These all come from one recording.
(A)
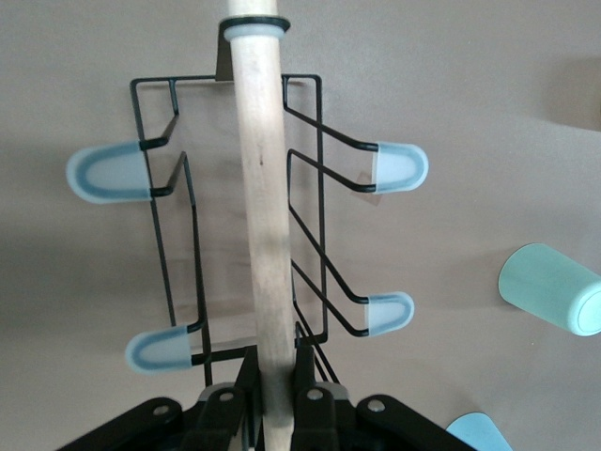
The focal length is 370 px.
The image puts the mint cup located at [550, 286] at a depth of 0.35m.
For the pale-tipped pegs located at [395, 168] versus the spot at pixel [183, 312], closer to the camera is the pale-tipped pegs located at [395, 168].
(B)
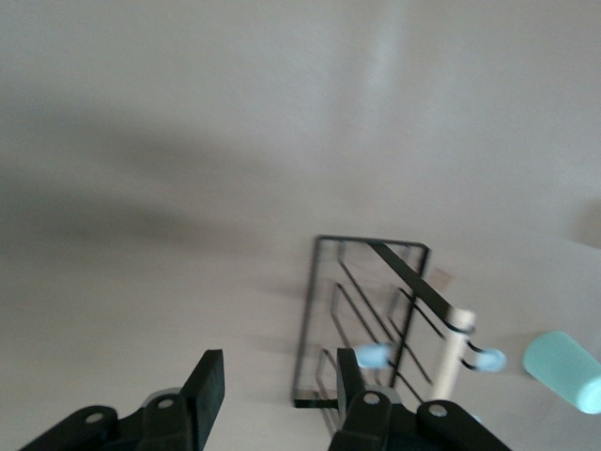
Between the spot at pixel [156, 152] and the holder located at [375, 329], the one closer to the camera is the spot at pixel [156, 152].
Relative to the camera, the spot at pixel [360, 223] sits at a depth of 0.40m.
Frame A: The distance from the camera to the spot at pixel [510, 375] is 0.45m.
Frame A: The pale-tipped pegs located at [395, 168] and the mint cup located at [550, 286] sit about 0.31m from each other.
